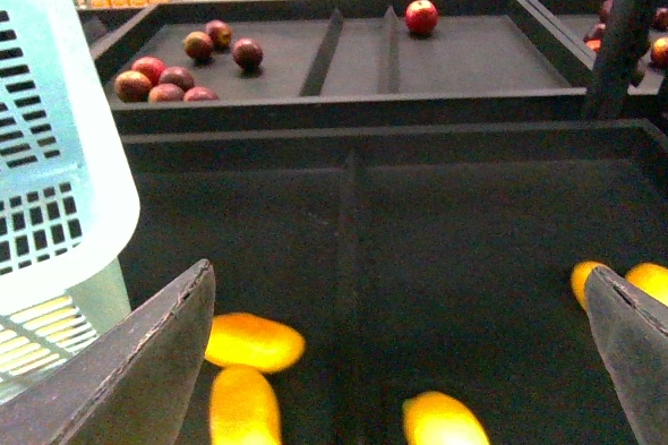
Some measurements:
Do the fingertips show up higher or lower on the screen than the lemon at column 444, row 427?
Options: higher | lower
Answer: higher
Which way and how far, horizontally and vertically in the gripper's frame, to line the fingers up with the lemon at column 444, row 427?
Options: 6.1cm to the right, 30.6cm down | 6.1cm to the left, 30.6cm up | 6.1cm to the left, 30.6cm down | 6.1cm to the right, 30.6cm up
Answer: 6.1cm to the right, 30.6cm down
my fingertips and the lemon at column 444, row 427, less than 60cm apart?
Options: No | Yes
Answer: Yes
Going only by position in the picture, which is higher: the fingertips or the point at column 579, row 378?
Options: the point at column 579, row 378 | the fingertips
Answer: the fingertips
